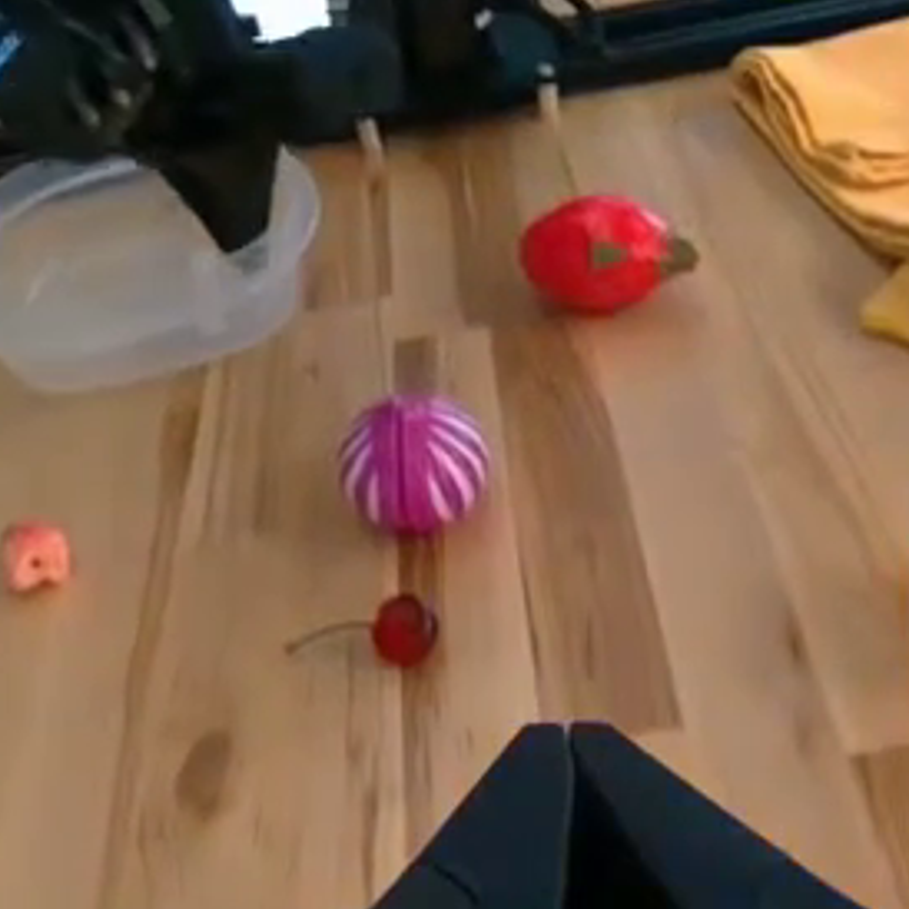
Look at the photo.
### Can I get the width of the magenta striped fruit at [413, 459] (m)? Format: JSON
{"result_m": 0.053}

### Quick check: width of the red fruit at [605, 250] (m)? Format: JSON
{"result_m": 0.059}

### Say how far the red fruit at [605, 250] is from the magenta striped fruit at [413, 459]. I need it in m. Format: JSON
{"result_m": 0.147}

